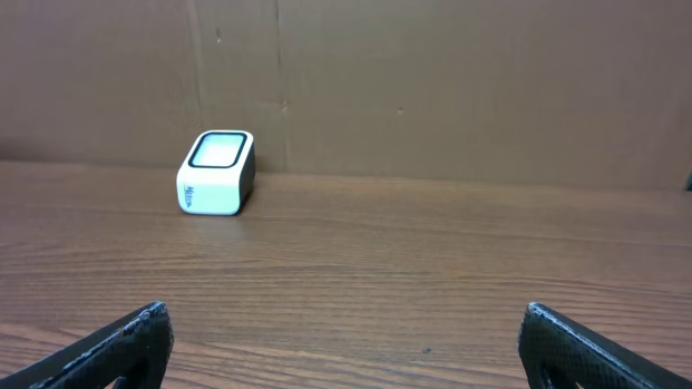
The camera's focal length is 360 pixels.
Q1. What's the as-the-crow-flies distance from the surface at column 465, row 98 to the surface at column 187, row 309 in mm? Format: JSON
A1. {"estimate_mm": 486}

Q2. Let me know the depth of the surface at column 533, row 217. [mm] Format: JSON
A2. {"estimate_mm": 512}

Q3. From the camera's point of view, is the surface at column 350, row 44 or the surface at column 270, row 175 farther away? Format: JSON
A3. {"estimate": "surface at column 270, row 175"}

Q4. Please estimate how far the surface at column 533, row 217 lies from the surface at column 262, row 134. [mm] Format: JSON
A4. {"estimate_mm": 452}

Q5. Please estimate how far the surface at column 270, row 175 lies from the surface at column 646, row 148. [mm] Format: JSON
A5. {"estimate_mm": 620}

